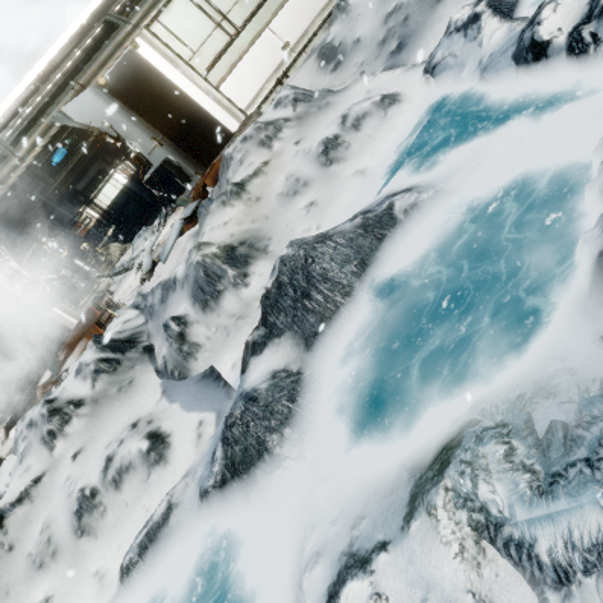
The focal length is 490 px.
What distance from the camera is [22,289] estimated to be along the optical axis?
8855 millimetres

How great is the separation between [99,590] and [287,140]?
18.9 feet

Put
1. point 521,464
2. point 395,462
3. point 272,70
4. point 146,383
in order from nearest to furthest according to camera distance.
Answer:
1. point 521,464
2. point 395,462
3. point 146,383
4. point 272,70

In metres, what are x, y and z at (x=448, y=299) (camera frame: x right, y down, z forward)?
(1.10, -0.03, 3.65)

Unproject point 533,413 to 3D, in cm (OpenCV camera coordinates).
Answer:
(103, 49, 221)

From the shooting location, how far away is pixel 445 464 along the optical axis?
2.35 m

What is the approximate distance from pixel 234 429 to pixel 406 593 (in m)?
2.05

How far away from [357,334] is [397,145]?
2691mm

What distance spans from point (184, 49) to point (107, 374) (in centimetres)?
699

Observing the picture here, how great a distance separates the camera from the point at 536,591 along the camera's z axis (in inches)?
71.6

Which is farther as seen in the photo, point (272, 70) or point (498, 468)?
point (272, 70)

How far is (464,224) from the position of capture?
3.84 metres

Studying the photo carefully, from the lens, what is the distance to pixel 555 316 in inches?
103

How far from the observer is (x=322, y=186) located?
5.99m

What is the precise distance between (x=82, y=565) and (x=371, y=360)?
351 cm

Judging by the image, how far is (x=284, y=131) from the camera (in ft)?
23.4

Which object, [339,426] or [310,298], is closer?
[339,426]

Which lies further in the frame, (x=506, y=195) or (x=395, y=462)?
(x=506, y=195)

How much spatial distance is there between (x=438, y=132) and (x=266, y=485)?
418cm

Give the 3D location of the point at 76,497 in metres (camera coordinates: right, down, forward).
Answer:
(-2.32, 1.99, 5.20)

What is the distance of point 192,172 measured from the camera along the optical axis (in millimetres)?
9917

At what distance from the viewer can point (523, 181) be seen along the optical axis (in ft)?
11.7

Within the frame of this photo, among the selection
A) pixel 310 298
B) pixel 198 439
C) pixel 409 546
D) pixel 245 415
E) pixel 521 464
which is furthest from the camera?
pixel 198 439
